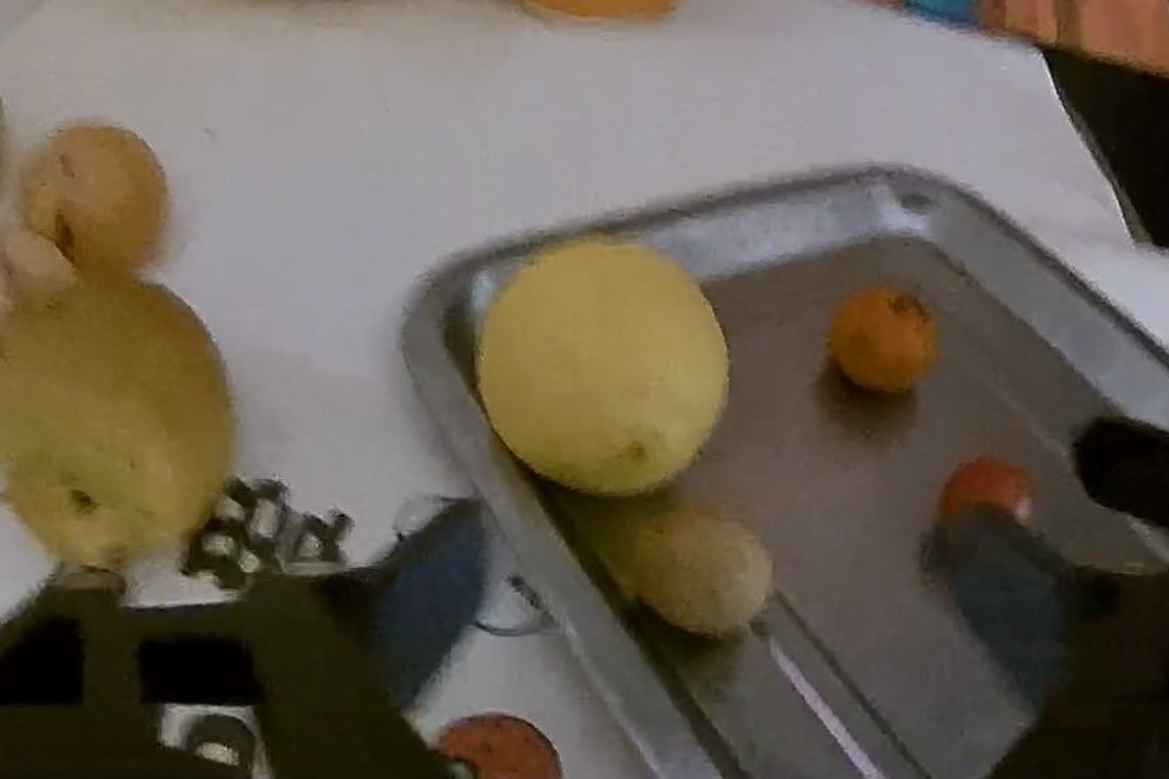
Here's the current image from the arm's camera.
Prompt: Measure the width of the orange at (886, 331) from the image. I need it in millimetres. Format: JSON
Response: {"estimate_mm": 29}

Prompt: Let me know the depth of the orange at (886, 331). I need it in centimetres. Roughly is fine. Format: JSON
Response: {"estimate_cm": 27}

